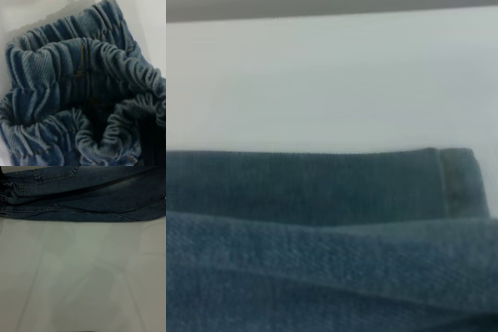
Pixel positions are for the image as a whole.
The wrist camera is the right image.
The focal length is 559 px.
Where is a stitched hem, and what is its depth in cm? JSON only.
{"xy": [458, 183], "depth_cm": 27.1}
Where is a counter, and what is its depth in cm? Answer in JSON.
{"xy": [443, 75], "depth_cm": 30.3}
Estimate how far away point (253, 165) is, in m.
0.284
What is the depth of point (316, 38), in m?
0.323
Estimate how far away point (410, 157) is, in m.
0.281
